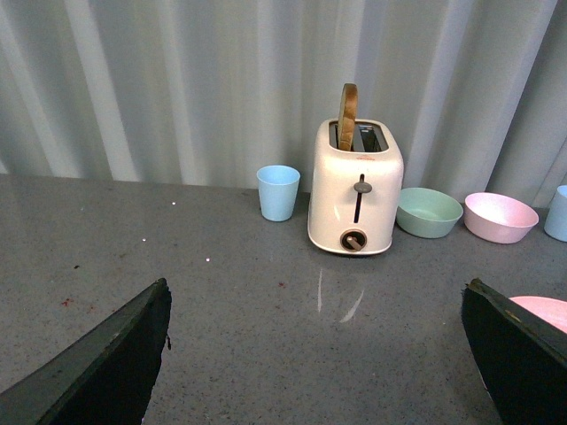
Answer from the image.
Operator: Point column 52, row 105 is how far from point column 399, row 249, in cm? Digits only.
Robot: 71.4
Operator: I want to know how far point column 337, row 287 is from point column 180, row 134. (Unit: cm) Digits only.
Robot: 43.2
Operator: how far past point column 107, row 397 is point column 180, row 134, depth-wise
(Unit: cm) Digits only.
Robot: 62.7
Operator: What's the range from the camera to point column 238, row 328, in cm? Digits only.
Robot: 43.2
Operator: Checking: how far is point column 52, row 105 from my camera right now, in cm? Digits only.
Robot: 69.6
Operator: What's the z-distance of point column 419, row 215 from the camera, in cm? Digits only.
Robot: 68.1
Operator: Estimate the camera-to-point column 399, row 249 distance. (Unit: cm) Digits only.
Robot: 58.4
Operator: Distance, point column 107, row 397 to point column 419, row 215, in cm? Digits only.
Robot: 68.1
